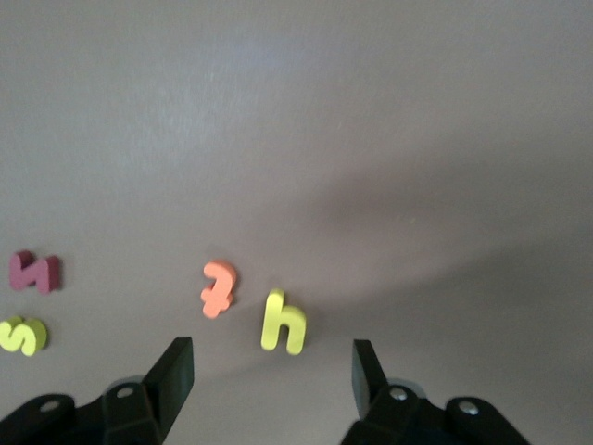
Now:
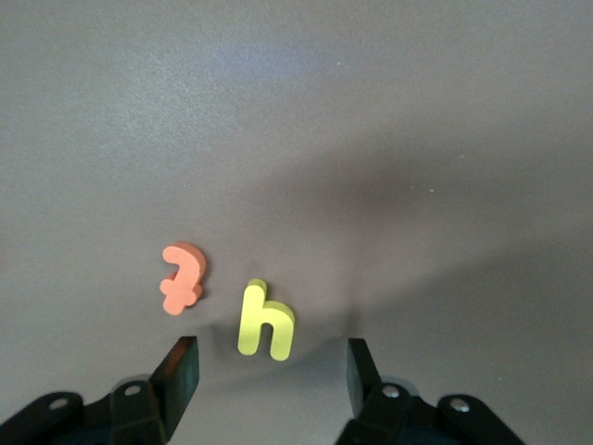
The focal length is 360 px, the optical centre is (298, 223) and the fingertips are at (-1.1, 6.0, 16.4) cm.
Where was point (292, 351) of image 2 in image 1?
[305, 346]
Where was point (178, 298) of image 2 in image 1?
[215, 305]
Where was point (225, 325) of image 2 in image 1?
[251, 326]
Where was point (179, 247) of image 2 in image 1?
[216, 264]
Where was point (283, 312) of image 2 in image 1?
[297, 315]
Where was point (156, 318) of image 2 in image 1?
[196, 320]
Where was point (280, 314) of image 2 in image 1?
[295, 317]
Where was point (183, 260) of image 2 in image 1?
[219, 274]
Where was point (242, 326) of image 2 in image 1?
[264, 327]
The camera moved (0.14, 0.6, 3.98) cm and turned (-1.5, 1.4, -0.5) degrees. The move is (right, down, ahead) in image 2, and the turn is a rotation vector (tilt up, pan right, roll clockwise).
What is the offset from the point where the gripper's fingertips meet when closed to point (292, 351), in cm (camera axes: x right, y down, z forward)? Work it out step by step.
Match in image 1: (305, 346)
Lens distortion: small
Corrected for the turn = (305, 346) rotated by (1.5, -1.4, 0.5) degrees = (295, 336)
Shift in y = 336 − 351 = -15 px
Pixels from centre = 336 − 223 = 113 px
Depth = (focal length × move down − pixels from centre × move ahead) / shift = (360 × 0.6 − 113 × 3.98) / (-15) = (216 − 449.74) / (-15) = -233.74 / (-15) = 15.6 cm
Right of the camera = (x − centre x) × depth / focal length = (292 − 298) × 15.6 / 360 = -0.3 cm
Down from the camera = (y − centre y) × depth / focal length = (351 − 223) × 15.6 / 360 = 5.5 cm
From the fingertips = (right, down, depth) − fingertips = (-0.3, 5.5, 15.6) − (-1.1, 6.0, 16.4) = (0.8, -0.5, -0.8) cm
Between the fingers? yes
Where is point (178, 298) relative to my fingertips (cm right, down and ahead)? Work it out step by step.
Match in image 1: (215, 305)
Lens distortion: small
Corrected for the turn = (215, 305) rotated by (1.5, -1.4, 0.5) degrees = (205, 295)
Shift in x = 205 − 178 = 27 px
Pixels from centre = 205 − 298 = -93 px
Depth = (focal length × move right − pixels from centre × move ahead) / shift = (360 × 0.14 − (-93) × 3.98) / 27 = (50.4 − (-370.14)) / 27 = 420.54 / 27 = 15.6 cm
Right of the camera = (x − centre x) × depth / focal length = (178 − 298) × 15.6 / 360 = -5.2 cm
Down from the camera = (y − centre y) × depth / focal length = (298 − 223) × 15.6 / 360 = 3.2 cm
From the fingertips = (right, down, depth) − fingertips = (-5.2, 3.2, 15.6) − (-1.1, 6.0, 16.4) = (-4.1, -2.8, -0.8) cm
Between the fingers? no
